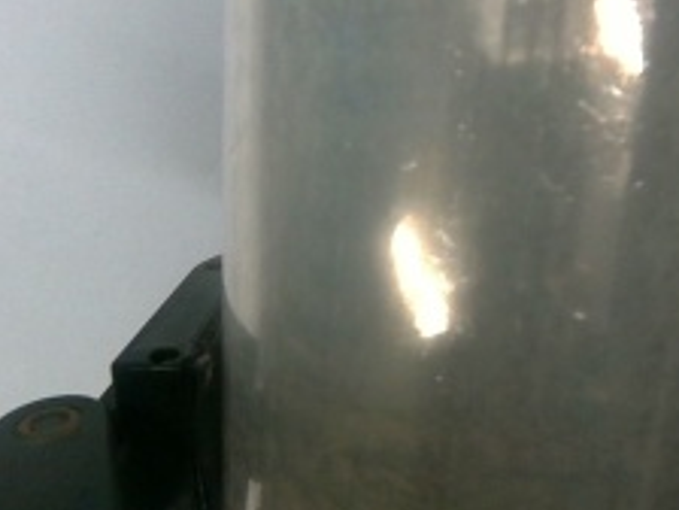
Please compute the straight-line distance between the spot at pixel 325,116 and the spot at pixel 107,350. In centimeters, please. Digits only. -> 10.0
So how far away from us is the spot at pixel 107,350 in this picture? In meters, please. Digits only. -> 0.142
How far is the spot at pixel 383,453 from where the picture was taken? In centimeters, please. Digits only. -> 6.1
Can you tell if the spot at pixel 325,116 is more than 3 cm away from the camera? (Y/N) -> Y.
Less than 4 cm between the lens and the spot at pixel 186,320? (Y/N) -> N.
